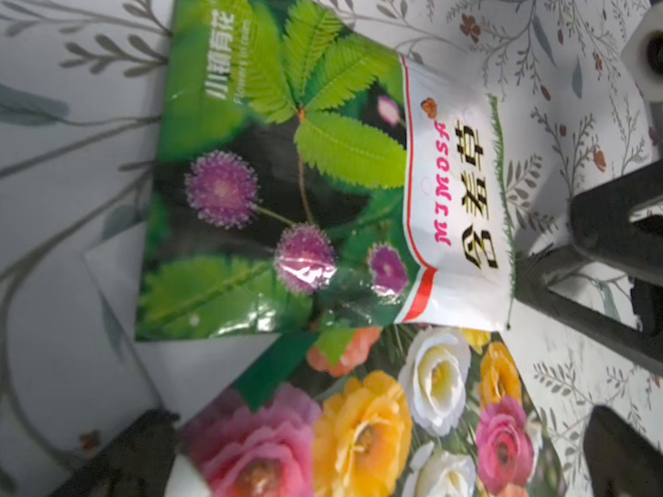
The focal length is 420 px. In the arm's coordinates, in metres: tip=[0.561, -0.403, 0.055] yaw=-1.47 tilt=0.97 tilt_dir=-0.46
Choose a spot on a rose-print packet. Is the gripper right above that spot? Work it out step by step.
Rose-print packet: at (393, 442)
Where the gripper would land: (302, 412)
Error right in the picture ≈ 0.034 m
Error up in the picture ≈ -0.011 m
Picture right, in the arm's axes = (cos(yaw), sin(yaw)) = (cos(-1.47), sin(-1.47)) = (0.101, -0.995)
Picture up, in the arm's axes = (-sin(yaw), cos(yaw)) = (0.995, 0.101)
Move = error right * picture right + error up * picture up = 0.034 * (0.101, -0.995) + (-0.011) * (0.995, 0.101) = (-0.008, -0.035) m
New position = tip + move = (0.561, -0.403) + (-0.008, -0.035) = (0.553, -0.438) m
Distance to move = sqrt((-0.008)^2 + (-0.035)^2) = 0.036 m
Lined up (within 0.02 m)? 0.036 >= 0.02, so no
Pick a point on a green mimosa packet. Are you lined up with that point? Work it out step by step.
Green mimosa packet: at (283, 145)
Where the gripper would land: (302, 412)
Error right in the picture ≈ -0.015 m
Error up in the picture ≈ 0.070 m
Picture right, in the arm's axes = (cos(yaw), sin(yaw)) = (cos(-1.47), sin(-1.47)) = (0.101, -0.995)
Picture up, in the arm's axes = (-sin(yaw), cos(yaw)) = (0.995, 0.101)
Move = error right * picture right + error up * picture up = -0.015 * (0.101, -0.995) + 0.070 * (0.995, 0.101) = (0.068, 0.022) m
New position = tip + move = (0.561, -0.403) + (0.068, 0.022) = (0.629, -0.381) m
Distance to move = sqrt(0.068^2 + 0.022^2) = 0.071 m
Lined up (within 0.02 m)? 0.071 >= 0.02, so no
